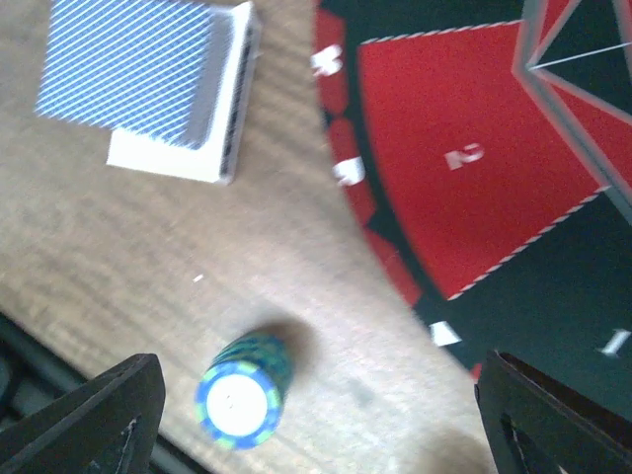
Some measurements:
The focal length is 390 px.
Query: what's the real distance the spot at pixel (x=499, y=37) to the spot at pixel (x=98, y=197)
Use cm. Reply in plain English.
Result: About 23.7 cm.
Query: Which one's further back, the spot at pixel (x=584, y=216) or the spot at pixel (x=289, y=51)? Reply in plain English.
Result: The spot at pixel (x=289, y=51) is farther.
Query: Find which of the spot at pixel (x=519, y=383) and the spot at pixel (x=394, y=387) lies farther from the camera. Reply in plain English.
Result: The spot at pixel (x=394, y=387) sits farther back.
Query: Can you tell how far the spot at pixel (x=499, y=37) is from the camera? Use cm. Reply in plain English.
Result: That's 18.5 cm.
